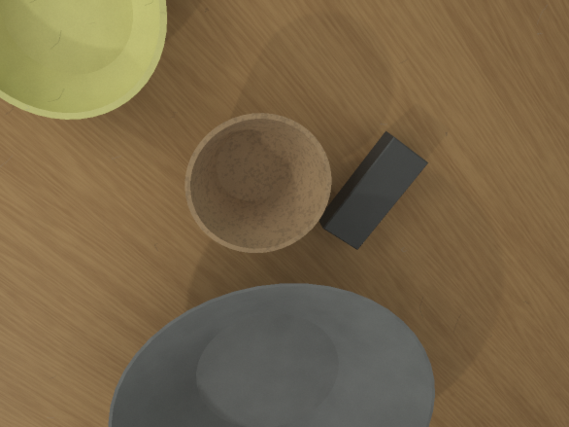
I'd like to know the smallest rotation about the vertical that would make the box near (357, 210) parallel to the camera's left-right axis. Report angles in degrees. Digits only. 54
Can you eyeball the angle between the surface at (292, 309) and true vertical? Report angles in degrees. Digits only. 48
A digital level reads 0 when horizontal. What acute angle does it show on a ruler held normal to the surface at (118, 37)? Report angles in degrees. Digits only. 90
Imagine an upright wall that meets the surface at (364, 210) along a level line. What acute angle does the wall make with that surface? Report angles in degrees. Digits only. 90
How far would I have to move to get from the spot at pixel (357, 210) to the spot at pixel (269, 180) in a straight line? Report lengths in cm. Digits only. 6
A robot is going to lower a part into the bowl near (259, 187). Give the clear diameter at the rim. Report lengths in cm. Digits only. 7
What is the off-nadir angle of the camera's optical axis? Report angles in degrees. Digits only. 24
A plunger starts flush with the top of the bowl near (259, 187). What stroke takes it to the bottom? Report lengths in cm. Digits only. 4
